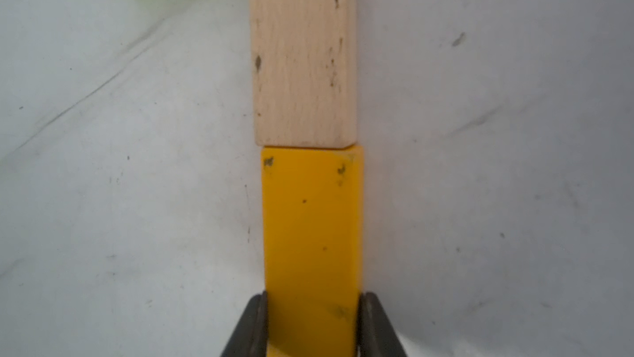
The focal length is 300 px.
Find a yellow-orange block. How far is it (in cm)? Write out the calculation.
Pixel: (312, 180)
Endpoints: (265, 277), (361, 275)
Span in the image = sqrt((361 - 265)^2 + (277 - 275)^2) = 96 px
Actual span: about 2.8 cm
Distance = focal length * actual span / span in the image = 300 * 2.8 / 96 = 8.8 cm
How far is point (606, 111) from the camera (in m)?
0.07
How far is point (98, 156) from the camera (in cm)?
12.9
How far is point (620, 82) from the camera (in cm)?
7.1
